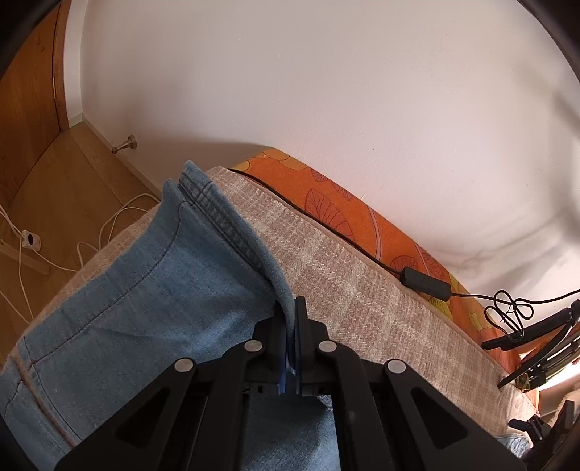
[request] Need depth of the spot at (280,247) from the camera. [inches] Leave out the unit.
[reply] 7.5
[request] Estimate how far from the lens the jeans at (145,290) is. [inches] Leave out the unit.
[reply] 5.1
[request] Depth check: which is nearer the camera, the spot at (466,275) or the spot at (114,280)?
[reply] spot at (114,280)
[request] What depth would a depth sensor at the camera report for the spot at (474,306)? [inches] Leave out the unit.
[reply] 9.7
[request] Need depth of the spot at (284,92) from the camera. [inches] Leave out the unit.
[reply] 9.2
[request] At what distance from the camera does the spot at (298,178) appear? [inches] Leave out the unit.
[reply] 10.0
[request] If I'm looking through this camera, how far away is the spot at (445,321)? [inches] Leave out the unit.
[reply] 8.1
[request] Give an estimate of the distance between the jeans at (145,290) and the spot at (445,321). [inches] Leave out the unit.
[reply] 11.9
